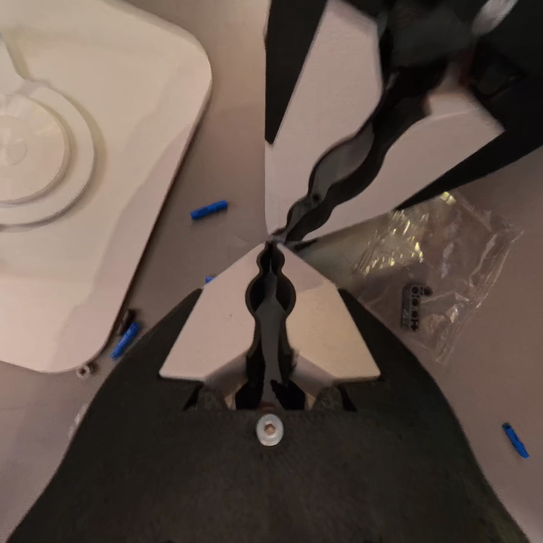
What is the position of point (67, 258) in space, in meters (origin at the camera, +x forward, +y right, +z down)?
(0.136, -0.122, -0.008)

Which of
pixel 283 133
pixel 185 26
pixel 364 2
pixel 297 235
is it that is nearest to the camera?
pixel 364 2

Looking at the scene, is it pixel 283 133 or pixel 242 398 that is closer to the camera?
pixel 283 133

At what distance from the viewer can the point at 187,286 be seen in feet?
0.479

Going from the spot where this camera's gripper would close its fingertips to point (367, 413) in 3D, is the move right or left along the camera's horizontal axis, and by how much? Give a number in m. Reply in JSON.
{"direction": "right", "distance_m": 0.023}

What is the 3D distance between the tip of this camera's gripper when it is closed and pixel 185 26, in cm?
15.9

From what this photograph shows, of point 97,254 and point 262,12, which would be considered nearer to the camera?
point 97,254

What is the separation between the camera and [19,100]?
12.8 cm

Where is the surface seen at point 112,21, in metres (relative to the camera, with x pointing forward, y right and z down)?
(0.144, -0.100, -0.158)

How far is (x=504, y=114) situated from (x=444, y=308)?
5.27 inches

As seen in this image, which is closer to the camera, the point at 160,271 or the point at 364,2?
the point at 364,2

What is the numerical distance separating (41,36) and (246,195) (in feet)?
0.504

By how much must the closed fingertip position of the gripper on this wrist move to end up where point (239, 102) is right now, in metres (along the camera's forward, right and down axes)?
(0.003, -0.022, -0.099)

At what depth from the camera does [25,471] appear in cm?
13.1

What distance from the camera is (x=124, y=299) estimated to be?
0.459 ft

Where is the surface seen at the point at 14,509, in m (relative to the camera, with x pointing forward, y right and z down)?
(0.130, -0.147, 0.136)

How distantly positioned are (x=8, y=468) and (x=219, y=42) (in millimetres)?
293

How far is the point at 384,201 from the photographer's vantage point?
3.85 inches

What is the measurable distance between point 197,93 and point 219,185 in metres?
0.061

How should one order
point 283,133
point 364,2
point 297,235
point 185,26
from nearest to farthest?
point 364,2 → point 283,133 → point 297,235 → point 185,26

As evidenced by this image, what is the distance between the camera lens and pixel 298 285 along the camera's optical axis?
9.8 cm

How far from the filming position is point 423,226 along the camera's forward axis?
0.537ft

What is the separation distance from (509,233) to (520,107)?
15.4 cm

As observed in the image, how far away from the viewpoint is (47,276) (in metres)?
0.134

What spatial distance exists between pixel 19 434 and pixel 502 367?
1.042 ft

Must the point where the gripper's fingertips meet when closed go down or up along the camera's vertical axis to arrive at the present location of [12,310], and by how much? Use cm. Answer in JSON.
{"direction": "down", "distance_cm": 3.8}

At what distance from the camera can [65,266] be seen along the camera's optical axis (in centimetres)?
13.5
